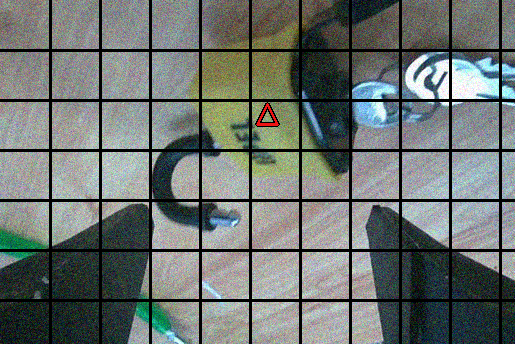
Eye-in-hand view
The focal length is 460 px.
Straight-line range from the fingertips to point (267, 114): four centimetres.
